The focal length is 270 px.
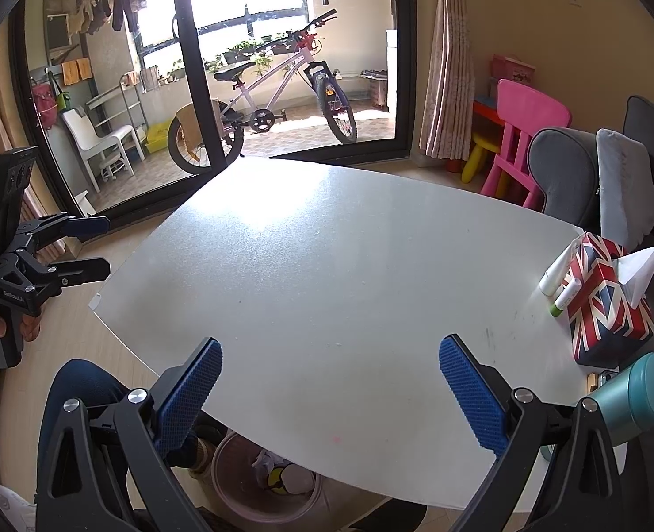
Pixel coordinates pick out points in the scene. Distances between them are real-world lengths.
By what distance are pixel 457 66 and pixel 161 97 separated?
9.154 ft

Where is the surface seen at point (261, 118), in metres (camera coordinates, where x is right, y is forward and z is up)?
(-0.394, 1.429, 0.883)

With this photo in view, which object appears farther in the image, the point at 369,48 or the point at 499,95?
the point at 369,48

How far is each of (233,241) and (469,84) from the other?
1.287 meters

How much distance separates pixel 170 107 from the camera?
2.191m

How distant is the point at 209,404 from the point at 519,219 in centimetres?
59.1

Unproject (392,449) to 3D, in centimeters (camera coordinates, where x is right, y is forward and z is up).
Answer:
(6.3, 21.6, -17.9)

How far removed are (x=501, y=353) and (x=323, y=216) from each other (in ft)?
1.152

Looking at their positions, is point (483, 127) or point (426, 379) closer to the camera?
point (426, 379)

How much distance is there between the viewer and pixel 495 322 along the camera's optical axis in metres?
0.297

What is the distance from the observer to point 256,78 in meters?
1.301

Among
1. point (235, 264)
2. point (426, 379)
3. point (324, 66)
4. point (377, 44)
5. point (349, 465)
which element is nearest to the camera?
point (349, 465)

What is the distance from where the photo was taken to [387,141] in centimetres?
147.0

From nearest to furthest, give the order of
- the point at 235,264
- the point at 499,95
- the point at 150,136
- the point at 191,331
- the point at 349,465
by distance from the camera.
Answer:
the point at 349,465, the point at 191,331, the point at 235,264, the point at 499,95, the point at 150,136

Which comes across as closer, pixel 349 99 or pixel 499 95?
pixel 499 95

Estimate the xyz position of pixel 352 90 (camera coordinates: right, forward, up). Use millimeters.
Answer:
(254, 2320, 1755)

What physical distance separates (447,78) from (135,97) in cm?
287.1

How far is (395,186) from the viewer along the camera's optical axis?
51.9 centimetres

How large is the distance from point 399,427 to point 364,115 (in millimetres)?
2461

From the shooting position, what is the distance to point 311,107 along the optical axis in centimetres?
245.1

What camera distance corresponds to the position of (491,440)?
0.062 meters

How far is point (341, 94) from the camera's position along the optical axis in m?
1.480

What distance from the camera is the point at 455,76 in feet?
3.095
